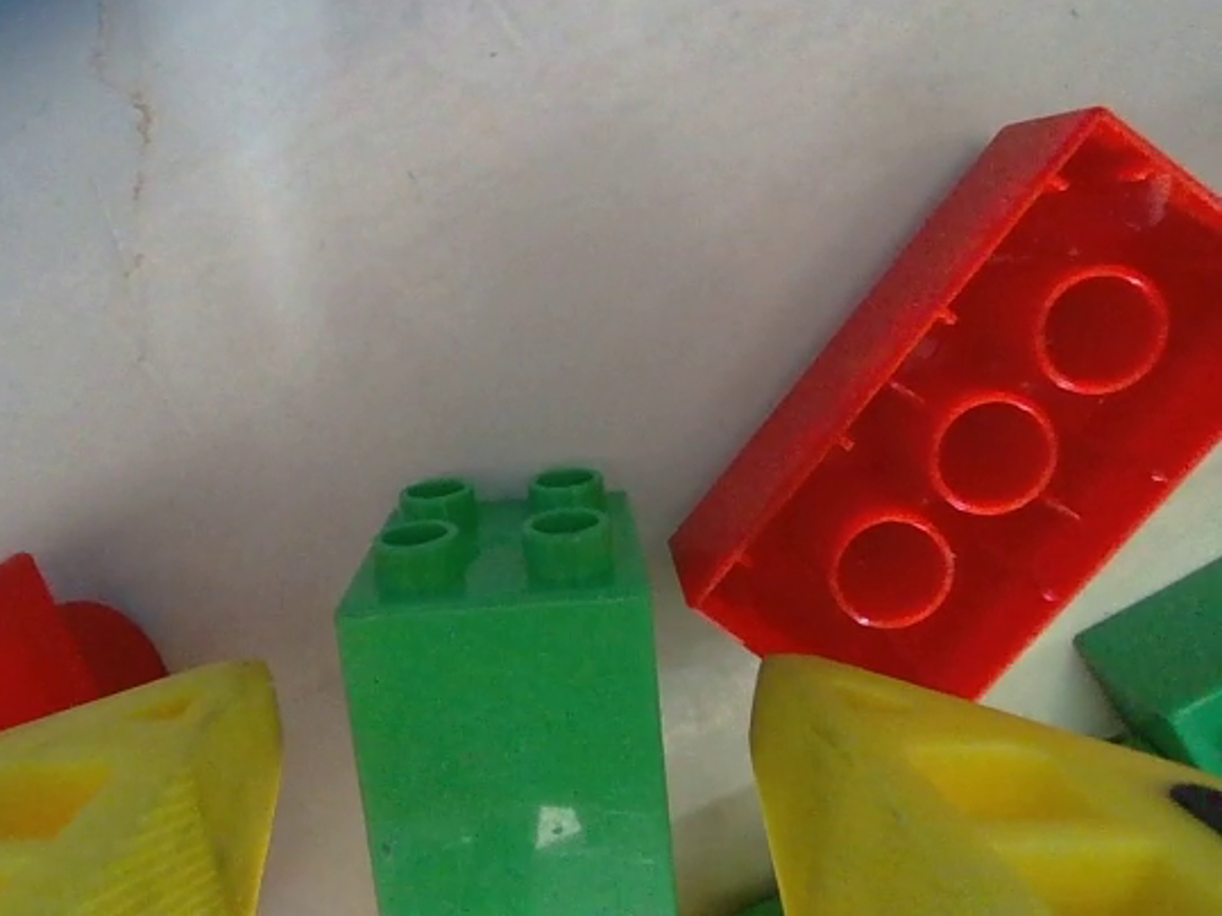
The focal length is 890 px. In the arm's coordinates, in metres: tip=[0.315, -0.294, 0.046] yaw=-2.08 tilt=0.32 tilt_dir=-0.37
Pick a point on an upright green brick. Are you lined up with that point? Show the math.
Upright green brick: at (502, 681)
Spot straight below the gripper: (512, 702)
Error right in the image ~ 0.000 m
Error up in the image ~ 0.007 m
Image right, in the arm's axes = (cos(yaw), sin(yaw)) = (cos(-2.08), sin(-2.08)) = (-0.487, -0.873)
Image up, in the arm's axes = (-sin(yaw), cos(yaw)) = (0.873, -0.487)
Move = error right * image right + error up * image up = 0.000 * (-0.487, -0.873) + 0.007 * (0.873, -0.487) = (0.006, -0.003) m
Target = tip + move = (0.315, -0.294) + (0.006, -0.003) = (0.321, -0.297) m
Length of the move = sqrt(0.006**2 + (-0.003)**2) = 0.007 m
Lined up (within 0.02 m)? 0.007 < 0.02, so yes
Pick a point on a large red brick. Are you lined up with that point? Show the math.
Large red brick: at (971, 477)
Spot straight below the gripper: (512, 702)
Error right in the image ~ 0.049 m
Error up in the image ~ 0.023 m
Image right, in the arm's axes = (cos(yaw), sin(yaw)) = (cos(-2.08), sin(-2.08)) = (-0.487, -0.873)
Image up, in the arm's axes = (-sin(yaw), cos(yaw)) = (0.873, -0.487)
Move = error right * image right + error up * image up = 0.049 * (-0.487, -0.873) + 0.023 * (0.873, -0.487) = (-0.004, -0.054) m
Target = tip + move = (0.315, -0.294) + (-0.004, -0.054) = (0.311, -0.348) m
Length of the move = sqrt((-0.004)**2 + (-0.054)**2) = 0.054 m
Lined up (within 0.02 m)? 0.054 >= 0.02, so no
